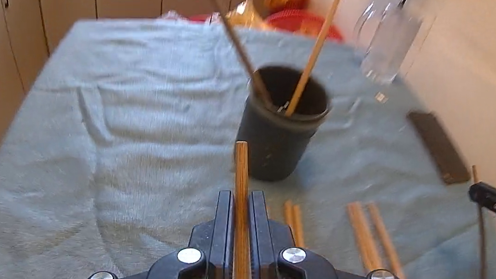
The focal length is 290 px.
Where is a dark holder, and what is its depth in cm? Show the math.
Location: (278, 139)
Opposite edges: (245, 105), (308, 142)
Apparent size = √((308 - 245)² + (142 - 105)²) = 73 px
Physical size ≈ 7.0 cm
Distance from the camera = focal length × physical size / apparent size = 290 × 7.0 / 73 = 27.8 cm
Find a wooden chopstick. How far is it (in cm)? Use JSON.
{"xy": [373, 210], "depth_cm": 29.9}
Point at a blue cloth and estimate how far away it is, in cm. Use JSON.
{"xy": [114, 158], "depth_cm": 28.3}
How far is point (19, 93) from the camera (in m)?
1.10
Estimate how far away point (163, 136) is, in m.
0.32
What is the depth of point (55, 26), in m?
1.29
